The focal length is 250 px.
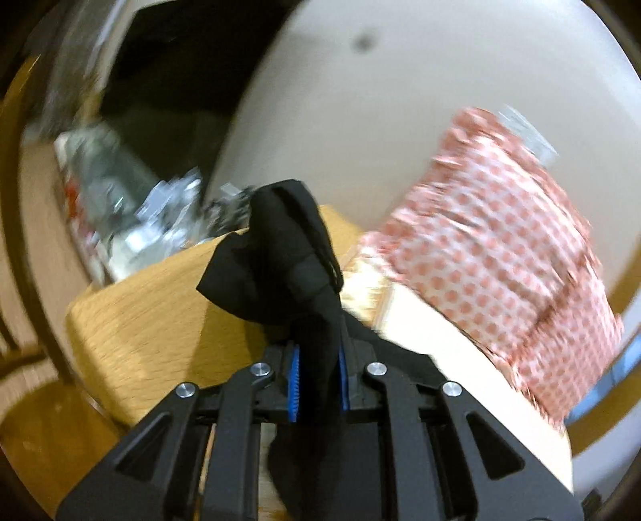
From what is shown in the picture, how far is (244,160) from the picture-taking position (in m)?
0.72

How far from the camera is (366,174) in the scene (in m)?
0.60

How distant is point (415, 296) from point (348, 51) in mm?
662

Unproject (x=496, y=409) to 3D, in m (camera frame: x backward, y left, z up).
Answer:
(-0.318, -0.340, -0.284)

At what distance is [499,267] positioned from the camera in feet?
1.39

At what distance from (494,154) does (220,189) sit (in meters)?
0.78

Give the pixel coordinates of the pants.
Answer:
(281, 256)

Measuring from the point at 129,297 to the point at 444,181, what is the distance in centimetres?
60.7

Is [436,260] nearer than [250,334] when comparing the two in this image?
No

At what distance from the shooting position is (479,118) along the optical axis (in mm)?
423

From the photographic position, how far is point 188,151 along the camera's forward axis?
1.906ft

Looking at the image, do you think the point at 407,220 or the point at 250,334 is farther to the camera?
the point at 407,220

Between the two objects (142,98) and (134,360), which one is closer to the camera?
(134,360)

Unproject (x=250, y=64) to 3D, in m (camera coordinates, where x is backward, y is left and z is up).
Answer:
(-0.434, 0.167, 0.475)

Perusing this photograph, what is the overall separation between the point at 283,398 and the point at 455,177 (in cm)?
55.0

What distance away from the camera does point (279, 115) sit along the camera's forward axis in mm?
630

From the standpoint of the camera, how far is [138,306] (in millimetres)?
176

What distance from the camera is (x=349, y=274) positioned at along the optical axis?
1.378 feet
